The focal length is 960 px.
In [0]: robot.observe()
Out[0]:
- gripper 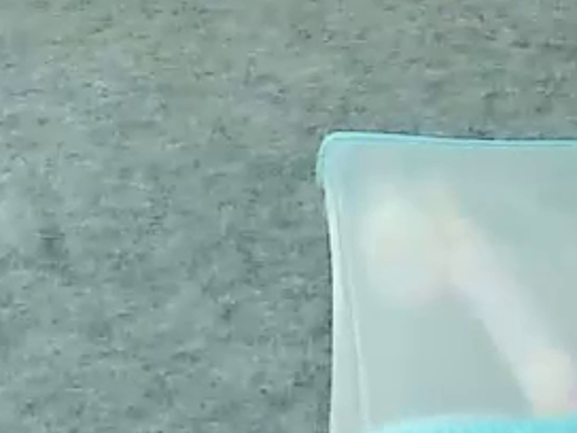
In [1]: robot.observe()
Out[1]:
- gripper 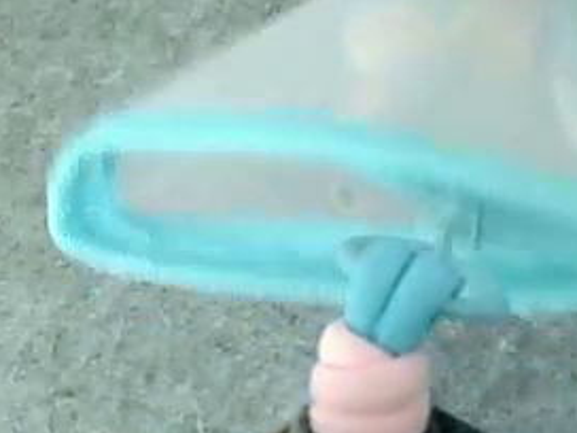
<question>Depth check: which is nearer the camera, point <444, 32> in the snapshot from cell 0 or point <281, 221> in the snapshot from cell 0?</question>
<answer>Point <281, 221> in the snapshot from cell 0</answer>
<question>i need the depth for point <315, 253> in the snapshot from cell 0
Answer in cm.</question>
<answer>Roughly 29.0 centimeters</answer>
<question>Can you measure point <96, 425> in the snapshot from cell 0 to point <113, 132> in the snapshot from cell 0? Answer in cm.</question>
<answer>Roughly 12.4 centimeters</answer>
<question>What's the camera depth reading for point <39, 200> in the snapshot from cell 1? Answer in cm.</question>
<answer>Roughly 40.4 centimeters</answer>
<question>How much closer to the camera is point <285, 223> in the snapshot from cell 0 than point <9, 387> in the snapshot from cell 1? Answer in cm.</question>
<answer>8.2 centimeters</answer>
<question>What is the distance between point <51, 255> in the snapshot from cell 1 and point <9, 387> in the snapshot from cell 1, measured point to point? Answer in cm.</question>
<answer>Roughly 5.3 centimeters</answer>
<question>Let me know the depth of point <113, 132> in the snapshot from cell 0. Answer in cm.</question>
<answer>Roughly 34.6 centimeters</answer>
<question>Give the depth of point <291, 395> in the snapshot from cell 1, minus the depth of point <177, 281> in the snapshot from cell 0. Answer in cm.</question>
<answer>5.2 centimeters</answer>
